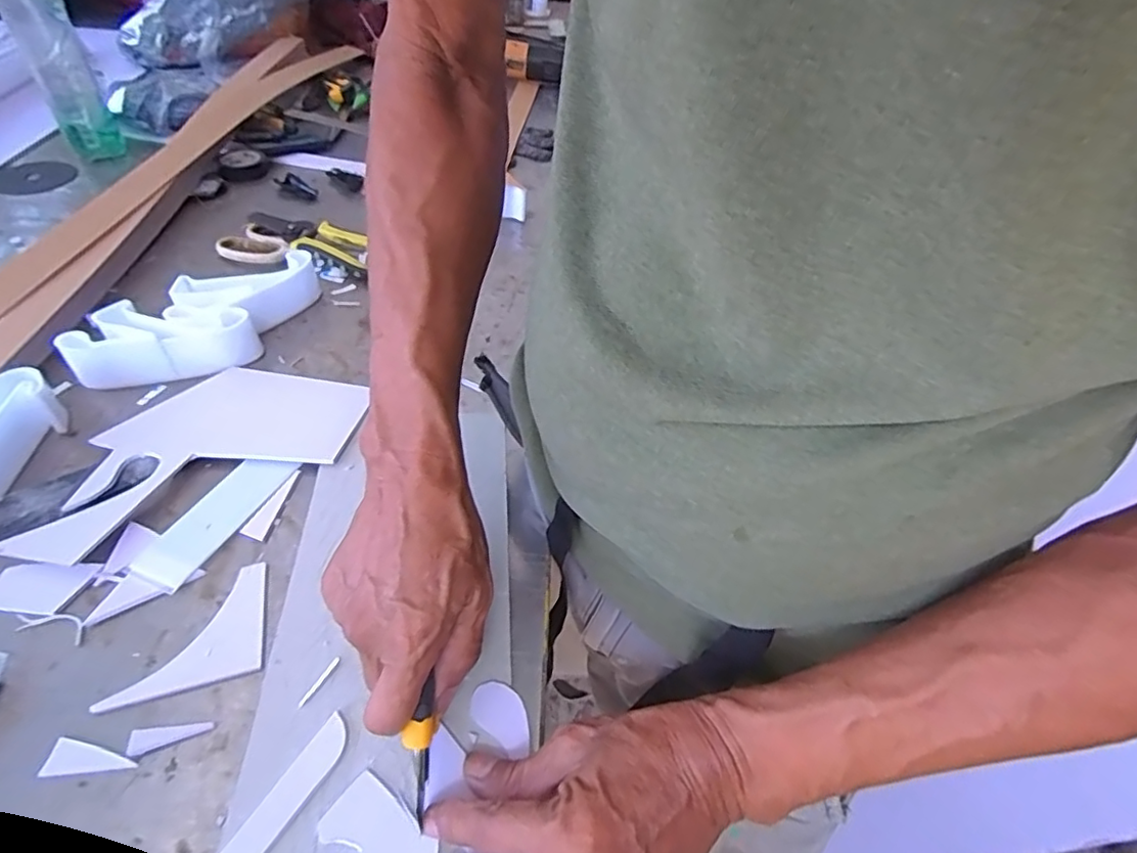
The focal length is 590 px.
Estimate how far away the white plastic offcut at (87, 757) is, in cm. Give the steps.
Endpoints: (38, 773), (137, 764)
Real size ≈ 5.1 cm
Size in the image = sqrt((137 - 38)^2 + (773 - 764)^2) = 99 px
Distance = focal length * real size / size in the image = 590 * 5.1 / 99 = 30.4 cm
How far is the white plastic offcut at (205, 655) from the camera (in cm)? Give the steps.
Endpoints: (101, 713), (265, 563)
Real size ≈ 13.1 cm
Size in the image = sqrt((265 - 101)^2 + (713 - 563)^2) = 222 px
Distance = focal length * real size / size in the image = 590 * 13.1 / 222 = 34.8 cm
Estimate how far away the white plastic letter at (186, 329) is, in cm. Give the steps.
Endpoints: (62, 359), (320, 295)
Real size ≈ 23.6 cm
Size in the image = sqrt((320 - 62)^2 + (359 - 295)^2) = 266 px
Distance = focal length * real size / size in the image = 590 * 23.6 / 266 = 52.3 cm
